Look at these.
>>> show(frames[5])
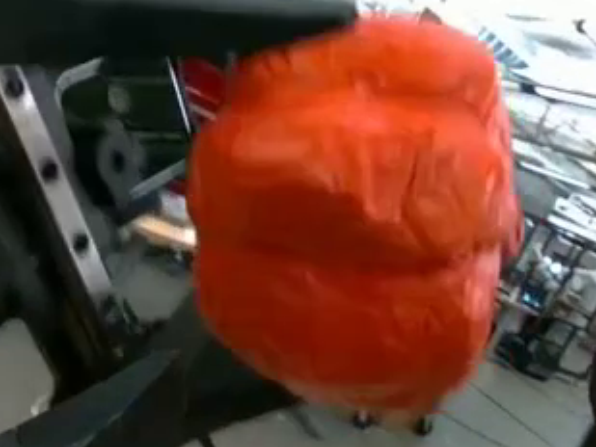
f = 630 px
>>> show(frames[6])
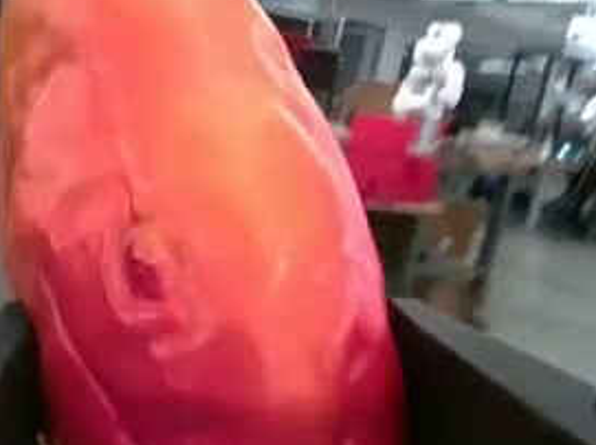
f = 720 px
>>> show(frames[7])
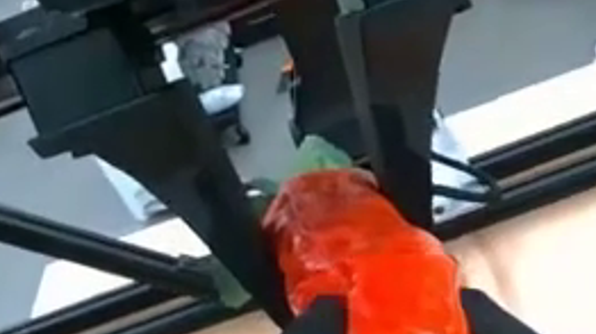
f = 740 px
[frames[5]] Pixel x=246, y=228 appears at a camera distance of 11.1 cm.
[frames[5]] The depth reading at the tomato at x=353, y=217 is 10.4 cm.
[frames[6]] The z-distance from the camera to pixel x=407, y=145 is 323.9 cm.
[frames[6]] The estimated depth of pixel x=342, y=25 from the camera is 549.9 cm.
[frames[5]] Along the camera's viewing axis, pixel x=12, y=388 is 240.1 cm out.
